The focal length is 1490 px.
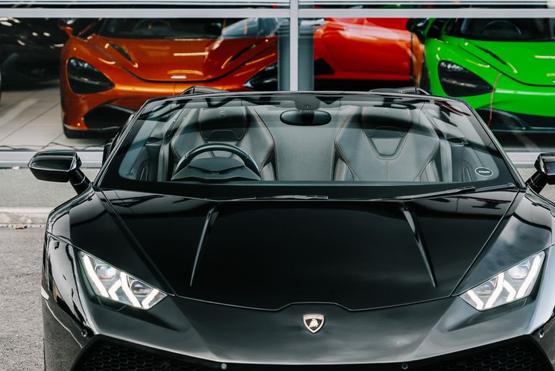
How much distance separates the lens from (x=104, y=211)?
5872 mm

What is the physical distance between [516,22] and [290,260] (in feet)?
25.9

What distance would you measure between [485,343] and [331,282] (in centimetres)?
59

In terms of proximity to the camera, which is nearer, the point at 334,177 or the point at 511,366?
the point at 511,366

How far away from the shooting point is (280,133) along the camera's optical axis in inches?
255

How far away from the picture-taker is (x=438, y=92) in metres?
13.1

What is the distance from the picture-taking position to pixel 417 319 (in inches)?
202

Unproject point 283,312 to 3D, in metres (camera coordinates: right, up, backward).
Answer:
(0.02, -0.44, -5.14)

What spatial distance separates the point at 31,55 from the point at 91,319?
794 centimetres

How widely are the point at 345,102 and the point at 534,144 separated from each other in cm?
654

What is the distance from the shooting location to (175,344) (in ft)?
16.6

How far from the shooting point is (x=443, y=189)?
6.06 metres

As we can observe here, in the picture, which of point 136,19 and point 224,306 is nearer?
point 224,306

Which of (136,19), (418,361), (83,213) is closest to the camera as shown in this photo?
(418,361)

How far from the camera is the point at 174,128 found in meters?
6.55

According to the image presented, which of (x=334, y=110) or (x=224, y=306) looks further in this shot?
(x=334, y=110)

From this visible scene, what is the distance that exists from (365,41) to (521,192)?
23.3 feet

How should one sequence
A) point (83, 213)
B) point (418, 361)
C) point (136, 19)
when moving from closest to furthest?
1. point (418, 361)
2. point (83, 213)
3. point (136, 19)

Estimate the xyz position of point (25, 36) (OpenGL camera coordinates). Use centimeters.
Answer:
(-217, 128, -1290)

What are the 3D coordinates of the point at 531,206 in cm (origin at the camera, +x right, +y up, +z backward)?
(103, -8, -599)

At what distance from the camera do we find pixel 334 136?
6463mm

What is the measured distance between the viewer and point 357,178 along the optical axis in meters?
6.21

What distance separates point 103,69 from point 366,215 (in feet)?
24.5
